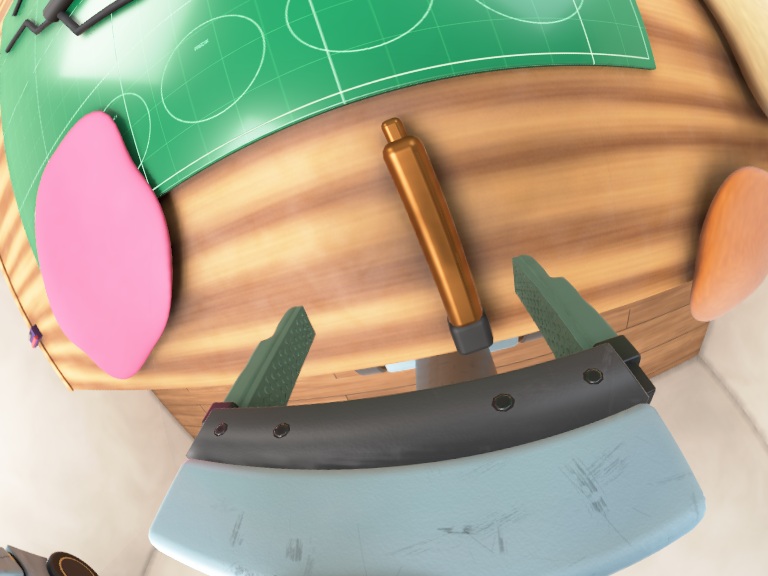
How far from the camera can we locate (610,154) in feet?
0.50

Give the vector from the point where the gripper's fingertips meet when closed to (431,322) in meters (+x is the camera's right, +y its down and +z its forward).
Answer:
(0.024, 0.020, 0.070)

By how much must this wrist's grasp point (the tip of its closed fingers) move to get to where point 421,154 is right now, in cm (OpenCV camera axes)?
(0.8, -7.7, -0.3)

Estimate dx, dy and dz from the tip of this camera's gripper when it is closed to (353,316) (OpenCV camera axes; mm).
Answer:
(-35, 16, 72)

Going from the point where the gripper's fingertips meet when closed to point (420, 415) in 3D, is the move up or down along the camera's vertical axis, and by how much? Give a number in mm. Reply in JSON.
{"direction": "down", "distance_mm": 21}

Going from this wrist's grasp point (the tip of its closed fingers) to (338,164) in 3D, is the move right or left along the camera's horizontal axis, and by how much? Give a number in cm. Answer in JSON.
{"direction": "left", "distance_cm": 4.0}

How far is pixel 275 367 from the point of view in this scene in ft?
0.38

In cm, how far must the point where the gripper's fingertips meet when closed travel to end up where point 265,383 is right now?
8.0

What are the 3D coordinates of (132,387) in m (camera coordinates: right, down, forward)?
(-0.371, 0.147, 0.314)

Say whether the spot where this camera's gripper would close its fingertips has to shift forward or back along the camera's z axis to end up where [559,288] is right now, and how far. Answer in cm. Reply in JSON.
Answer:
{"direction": "back", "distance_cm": 5.1}

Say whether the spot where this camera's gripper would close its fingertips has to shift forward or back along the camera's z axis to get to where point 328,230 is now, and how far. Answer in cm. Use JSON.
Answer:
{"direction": "forward", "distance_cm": 4.2}

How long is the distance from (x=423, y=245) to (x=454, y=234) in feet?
0.06

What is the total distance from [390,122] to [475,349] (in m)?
0.16

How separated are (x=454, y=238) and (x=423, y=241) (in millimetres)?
18

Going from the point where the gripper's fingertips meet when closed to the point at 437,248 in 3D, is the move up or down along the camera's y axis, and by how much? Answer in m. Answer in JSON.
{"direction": "up", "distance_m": 0.028}

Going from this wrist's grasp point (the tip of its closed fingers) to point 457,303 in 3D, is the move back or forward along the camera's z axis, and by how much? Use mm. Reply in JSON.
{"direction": "forward", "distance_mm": 33}

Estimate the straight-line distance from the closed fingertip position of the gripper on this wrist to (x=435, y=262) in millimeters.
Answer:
36

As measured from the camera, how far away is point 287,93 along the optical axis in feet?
0.48

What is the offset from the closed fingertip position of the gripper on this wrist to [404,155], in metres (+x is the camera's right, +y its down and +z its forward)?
(-0.001, -0.076, -0.004)

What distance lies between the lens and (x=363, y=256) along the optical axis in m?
0.20
